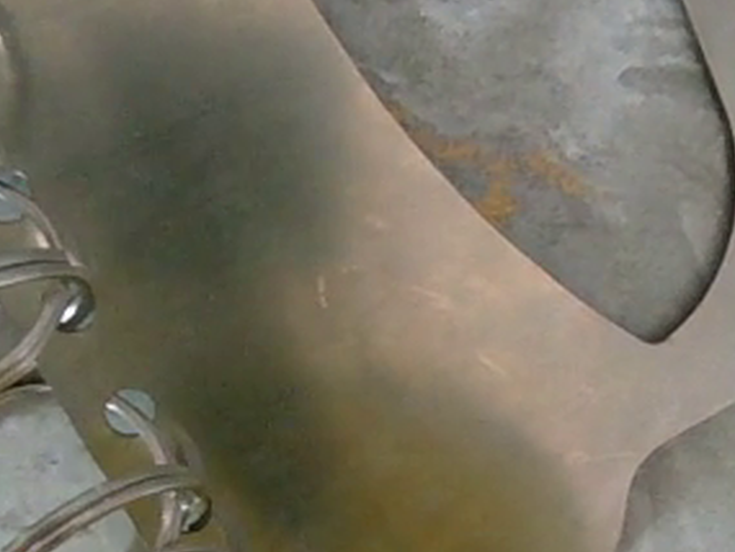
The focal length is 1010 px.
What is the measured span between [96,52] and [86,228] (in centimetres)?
1.4

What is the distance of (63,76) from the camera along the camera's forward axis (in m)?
0.085

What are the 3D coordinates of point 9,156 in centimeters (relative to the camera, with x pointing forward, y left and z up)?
(8.6, 2.9, 0.9)

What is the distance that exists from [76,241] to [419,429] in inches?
1.35

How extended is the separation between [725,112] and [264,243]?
0.045 m

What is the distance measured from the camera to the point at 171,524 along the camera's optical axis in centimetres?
8.8

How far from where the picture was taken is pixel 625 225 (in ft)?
0.310

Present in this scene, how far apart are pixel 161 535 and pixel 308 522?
1.4 centimetres

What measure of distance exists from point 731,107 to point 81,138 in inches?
2.31

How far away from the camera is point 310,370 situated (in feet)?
0.300

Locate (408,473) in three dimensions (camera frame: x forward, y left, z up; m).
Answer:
(0.094, -0.004, -0.019)

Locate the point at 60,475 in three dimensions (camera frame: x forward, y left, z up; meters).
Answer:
(0.090, 0.026, -0.017)

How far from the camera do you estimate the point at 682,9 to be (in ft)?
0.303

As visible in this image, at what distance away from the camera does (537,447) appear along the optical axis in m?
0.096

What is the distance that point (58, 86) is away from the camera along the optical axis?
8.5 centimetres

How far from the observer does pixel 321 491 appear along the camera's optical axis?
0.306 ft

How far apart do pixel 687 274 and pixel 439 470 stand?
0.031 meters

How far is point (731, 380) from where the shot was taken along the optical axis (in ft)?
0.323
